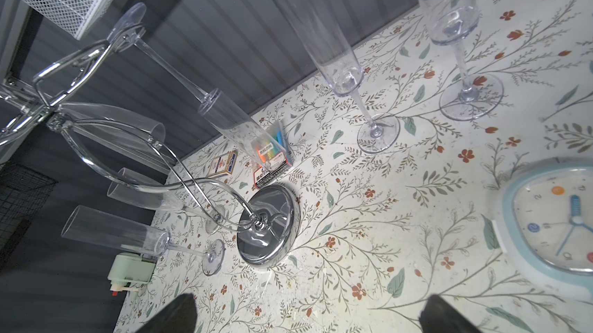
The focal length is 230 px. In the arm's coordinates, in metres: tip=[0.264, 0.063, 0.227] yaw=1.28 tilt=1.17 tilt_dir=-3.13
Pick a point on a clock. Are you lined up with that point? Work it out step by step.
Clock: at (573, 221)
Spot straight below the gripper: (426, 329)
Gap right in the image ≈ 0.140 m
Gap up in the image ≈ 0.064 m
Image right, in the arm's axes = (cos(yaw), sin(yaw)) = (cos(1.28), sin(1.28)) = (0.287, 0.958)
Image up, in the arm's axes = (-sin(yaw), cos(yaw)) = (-0.958, 0.287)
Move = gap right * image right + gap up * image up = 0.140 * (0.287, 0.958) + 0.064 * (-0.958, 0.287) = (-0.021, 0.152) m
Goal = tip + move = (0.264, 0.063) + (-0.021, 0.152) = (0.243, 0.215) m
Distance to move = sqrt((-0.021)^2 + 0.152^2) = 0.153 m
Lined up (within 0.02 m)? 0.153 >= 0.02, so no
